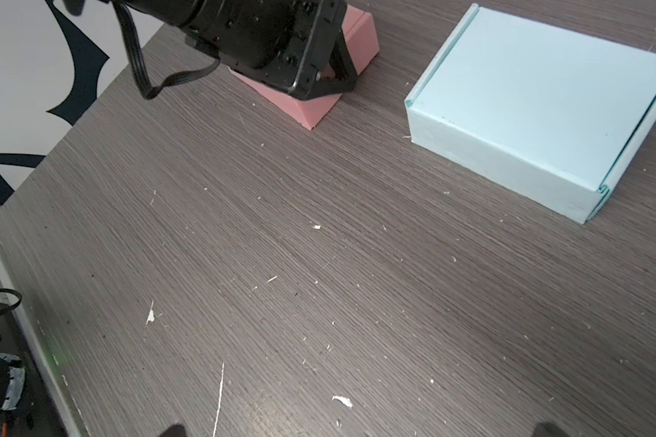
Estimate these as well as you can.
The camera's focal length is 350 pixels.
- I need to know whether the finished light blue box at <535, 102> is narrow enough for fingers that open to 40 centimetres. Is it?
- Yes
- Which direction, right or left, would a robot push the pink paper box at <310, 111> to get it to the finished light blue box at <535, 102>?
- Right
